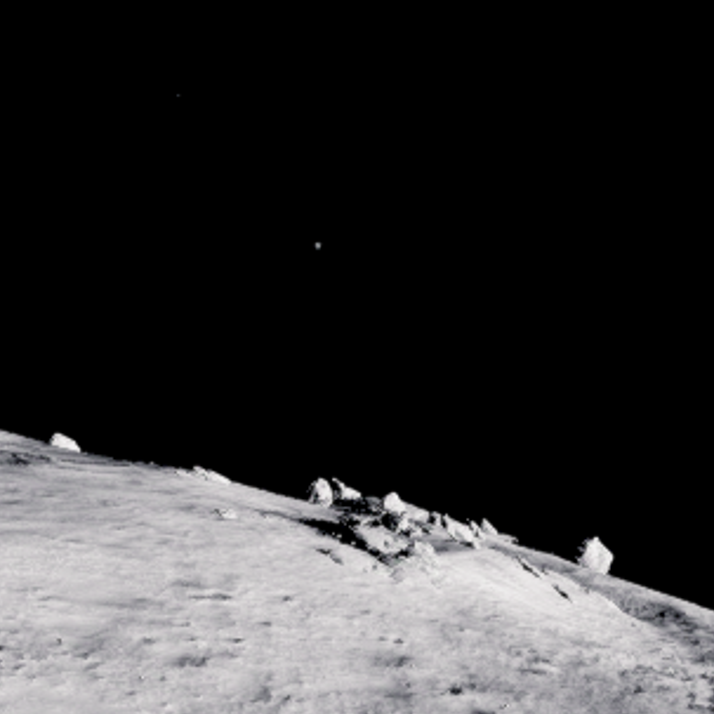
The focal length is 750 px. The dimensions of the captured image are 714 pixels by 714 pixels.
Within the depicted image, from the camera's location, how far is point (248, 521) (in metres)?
17.8

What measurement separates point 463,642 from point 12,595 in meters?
8.07

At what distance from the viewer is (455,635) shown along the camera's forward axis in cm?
1412

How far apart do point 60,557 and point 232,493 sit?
1196cm

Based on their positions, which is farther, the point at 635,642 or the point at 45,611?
the point at 635,642

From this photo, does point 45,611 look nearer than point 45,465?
Yes

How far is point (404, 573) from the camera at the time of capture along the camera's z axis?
1691 centimetres

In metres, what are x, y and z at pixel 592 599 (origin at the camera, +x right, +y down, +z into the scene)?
(7.58, 8.10, 24.69)

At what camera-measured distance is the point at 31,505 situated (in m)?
14.8

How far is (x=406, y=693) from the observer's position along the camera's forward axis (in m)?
10.3

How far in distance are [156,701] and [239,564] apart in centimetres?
655

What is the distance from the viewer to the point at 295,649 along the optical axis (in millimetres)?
10782

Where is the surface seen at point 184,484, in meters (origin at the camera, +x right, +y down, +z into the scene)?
(-5.35, 4.06, 22.62)

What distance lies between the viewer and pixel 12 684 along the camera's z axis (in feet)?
23.6

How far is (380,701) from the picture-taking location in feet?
31.7

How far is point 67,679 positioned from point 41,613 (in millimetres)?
1954

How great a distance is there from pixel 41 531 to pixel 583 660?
438 inches

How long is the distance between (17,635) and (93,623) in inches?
46.5

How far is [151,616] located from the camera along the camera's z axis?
1042cm

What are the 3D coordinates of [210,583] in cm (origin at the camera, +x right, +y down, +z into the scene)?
(-258, 402, 1274)
